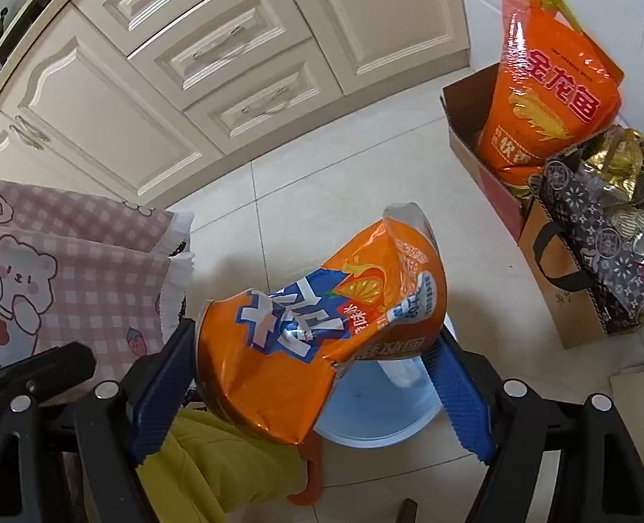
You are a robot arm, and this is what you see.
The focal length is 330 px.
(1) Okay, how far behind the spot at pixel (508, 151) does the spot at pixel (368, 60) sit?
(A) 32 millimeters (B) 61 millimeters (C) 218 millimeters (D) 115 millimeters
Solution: C
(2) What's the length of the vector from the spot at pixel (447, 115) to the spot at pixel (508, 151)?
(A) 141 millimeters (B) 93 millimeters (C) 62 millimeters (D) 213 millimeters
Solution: A
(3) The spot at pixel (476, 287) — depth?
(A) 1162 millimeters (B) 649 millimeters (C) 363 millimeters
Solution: B
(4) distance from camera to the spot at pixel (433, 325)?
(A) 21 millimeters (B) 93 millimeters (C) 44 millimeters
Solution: B
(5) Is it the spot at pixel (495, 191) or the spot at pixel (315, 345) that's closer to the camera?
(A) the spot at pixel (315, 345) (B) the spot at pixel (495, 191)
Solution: A
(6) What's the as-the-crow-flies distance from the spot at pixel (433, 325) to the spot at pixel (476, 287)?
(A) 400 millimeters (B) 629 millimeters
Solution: B
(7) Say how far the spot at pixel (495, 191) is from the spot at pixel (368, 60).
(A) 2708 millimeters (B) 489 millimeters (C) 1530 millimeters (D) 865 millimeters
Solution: B
